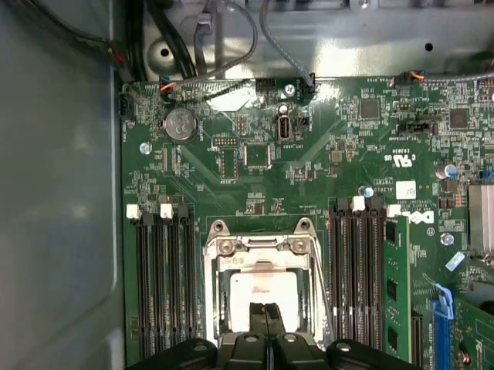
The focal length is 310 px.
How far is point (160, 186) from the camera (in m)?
0.199
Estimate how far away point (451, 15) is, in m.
0.211
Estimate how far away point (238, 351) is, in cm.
9.9
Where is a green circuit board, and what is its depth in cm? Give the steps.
Position in the image: (252, 171)
Edge pixels: (123, 223), (468, 223)
Span in pixels = 468 - 123 = 345 px
Physical span: about 22.5 cm
Distance from the camera = focal length * physical span / span in pixels = 310 * 22.5 / 345 = 20.2 cm
